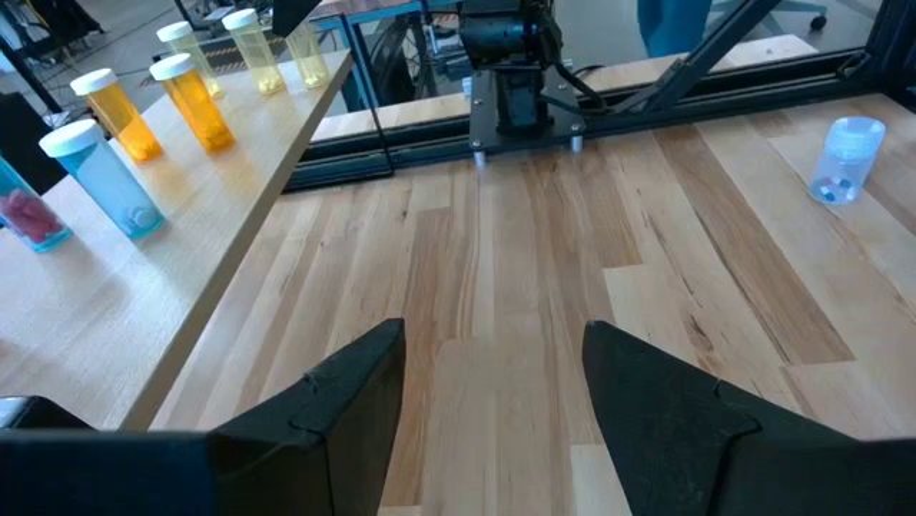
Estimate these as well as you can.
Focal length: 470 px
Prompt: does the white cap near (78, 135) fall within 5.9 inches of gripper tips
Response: no

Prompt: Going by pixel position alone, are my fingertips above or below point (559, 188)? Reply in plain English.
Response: In the frame, the fingertips are below point (559, 188).

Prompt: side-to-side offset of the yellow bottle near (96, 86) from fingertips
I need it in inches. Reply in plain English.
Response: The left/right gap between the gripper fingers and the yellow bottle near (96, 86) measures 10.1 inches to the left.

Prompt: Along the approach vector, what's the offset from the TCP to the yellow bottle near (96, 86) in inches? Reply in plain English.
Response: Measured along the approach axis, the fingertips are short of the yellow bottle near (96, 86) by 9.2 inches.

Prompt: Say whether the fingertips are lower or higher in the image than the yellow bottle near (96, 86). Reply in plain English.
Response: The fingertips are lower in the image.

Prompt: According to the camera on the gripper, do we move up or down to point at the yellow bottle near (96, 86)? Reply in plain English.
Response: In the camera picture, the vertical way to aim at the yellow bottle near (96, 86) is up.

